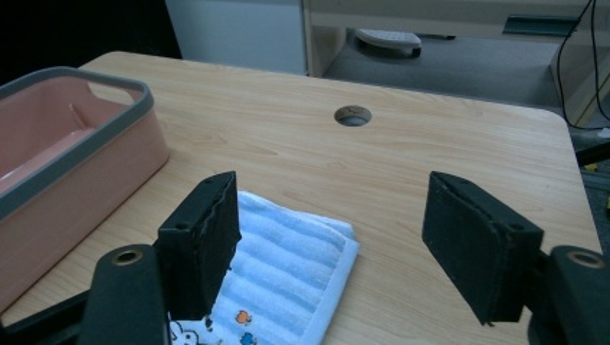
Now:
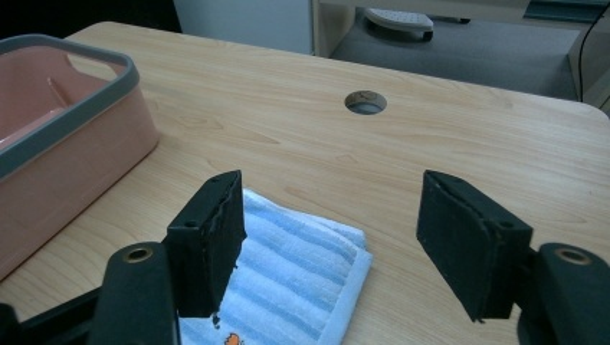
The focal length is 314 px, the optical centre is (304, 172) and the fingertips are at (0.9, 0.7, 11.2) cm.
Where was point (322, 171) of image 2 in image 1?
[316, 177]
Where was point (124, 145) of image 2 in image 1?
[141, 160]
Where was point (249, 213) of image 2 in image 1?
[252, 213]
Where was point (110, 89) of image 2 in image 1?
[129, 113]
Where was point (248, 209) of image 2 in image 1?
[251, 209]
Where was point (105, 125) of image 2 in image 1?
[126, 143]
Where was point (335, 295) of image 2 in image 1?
[328, 276]
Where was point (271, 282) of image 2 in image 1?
[273, 268]
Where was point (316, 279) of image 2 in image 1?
[312, 264]
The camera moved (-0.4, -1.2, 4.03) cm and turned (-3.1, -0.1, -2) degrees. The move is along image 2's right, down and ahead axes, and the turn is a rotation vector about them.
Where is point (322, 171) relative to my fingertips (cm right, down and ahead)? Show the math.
In image 1: (316, 177)
Lens distortion: small
Without the rotation = (316, 177) rotated by (3.1, 0.1, 2) degrees = (317, 160)
Parallax in y = 160 - 171 = -11 px
Pixels from centre = 160 - 172 = -12 px
Depth = (focal length * move down - pixels from centre * move ahead) / parallax = (314 * (-1.2) - (-12) * 4.03) / (-11) = (-376.8 - (-48.36)) / (-11) = -328.44 / (-11) = 29.9 cm
Right of the camera = (x - centre x) * depth / focal length = (322 - 304) * 29.9 / 314 = 1.7 cm
Down from the camera = (y - centre y) * depth / focal length = (171 - 172) * 29.9 / 314 = -0.1 cm
Offset = (right, down, depth) - fingertips = (1.7, -0.1, 29.9) - (0.9, 0.7, 11.2) = (0.8, -0.8, 18.7) cm
Between the fingers? no
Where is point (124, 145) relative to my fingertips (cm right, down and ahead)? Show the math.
In image 1: (141, 160)
Lens distortion: small
Without the rotation = (141, 160) rotated by (3.1, 0.1, 2) degrees = (142, 137)
Parallax in x = 142 - 124 = 18 px
Pixels from centre = 142 - 304 = -162 px
Depth = (focal length * move right - pixels from centre * move ahead) / parallax = (314 * (-0.4) - (-162) * 4.03) / 18 = (-125.6 - (-652.86)) / 18 = 527.26 / 18 = 29.3 cm
Right of the camera = (x - centre x) * depth / focal length = (124 - 304) * 29.3 / 314 = -16.8 cm
Down from the camera = (y - centre y) * depth / focal length = (145 - 172) * 29.3 / 314 = -2.5 cm
Offset = (right, down, depth) - fingertips = (-16.8, -2.5, 29.3) - (0.9, 0.7, 11.2) = (-17.7, -3.2, 18.1) cm
Between the fingers? no
